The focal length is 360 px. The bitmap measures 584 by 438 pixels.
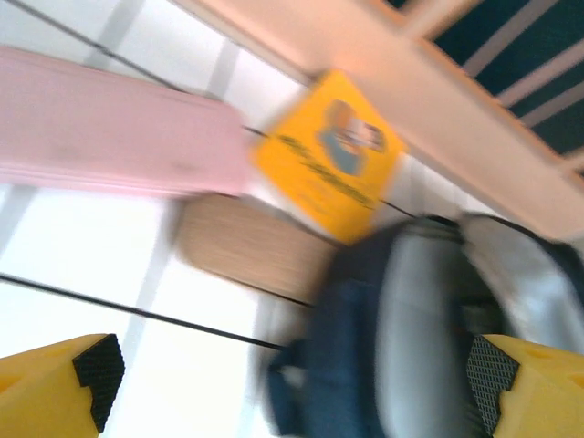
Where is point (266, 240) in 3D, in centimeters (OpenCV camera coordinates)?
(-1.9, 1.6, 29.6)

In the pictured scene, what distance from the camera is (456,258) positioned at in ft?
1.112

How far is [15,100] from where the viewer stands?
23.4 cm

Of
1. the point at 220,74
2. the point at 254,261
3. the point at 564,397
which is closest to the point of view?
the point at 564,397

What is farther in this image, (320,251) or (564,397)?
(320,251)

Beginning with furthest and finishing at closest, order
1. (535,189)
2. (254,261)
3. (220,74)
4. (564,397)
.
(535,189)
(220,74)
(254,261)
(564,397)

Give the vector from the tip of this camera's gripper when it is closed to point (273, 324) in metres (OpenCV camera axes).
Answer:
(-0.016, 0.056, 0.222)

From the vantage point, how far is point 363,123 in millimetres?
451

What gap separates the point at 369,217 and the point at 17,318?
1.027 ft

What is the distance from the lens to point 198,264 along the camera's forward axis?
26.9 cm

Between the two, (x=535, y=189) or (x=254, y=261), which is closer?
(x=254, y=261)

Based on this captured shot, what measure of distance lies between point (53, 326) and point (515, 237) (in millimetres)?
329

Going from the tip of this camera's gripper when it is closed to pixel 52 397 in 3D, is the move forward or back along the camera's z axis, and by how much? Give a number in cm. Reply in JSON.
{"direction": "back", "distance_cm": 2.5}

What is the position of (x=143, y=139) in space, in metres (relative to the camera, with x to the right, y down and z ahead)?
(-0.111, -0.062, 0.272)

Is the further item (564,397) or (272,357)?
(272,357)

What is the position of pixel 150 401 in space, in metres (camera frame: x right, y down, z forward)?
(-0.097, 0.125, 0.247)

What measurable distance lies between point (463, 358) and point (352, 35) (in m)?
0.357

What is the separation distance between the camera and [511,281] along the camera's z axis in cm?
24.0

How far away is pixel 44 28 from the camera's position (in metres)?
0.284

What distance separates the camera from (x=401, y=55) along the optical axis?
421 mm

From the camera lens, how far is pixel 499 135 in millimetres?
511

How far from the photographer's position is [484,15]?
0.371m

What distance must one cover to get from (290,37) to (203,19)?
99 millimetres

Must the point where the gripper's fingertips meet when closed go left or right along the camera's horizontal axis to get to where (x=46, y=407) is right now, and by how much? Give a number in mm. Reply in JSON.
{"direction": "left", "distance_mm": 47}

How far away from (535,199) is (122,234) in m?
0.662

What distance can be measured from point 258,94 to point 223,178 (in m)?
0.137

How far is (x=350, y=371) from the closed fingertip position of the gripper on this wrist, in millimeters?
168
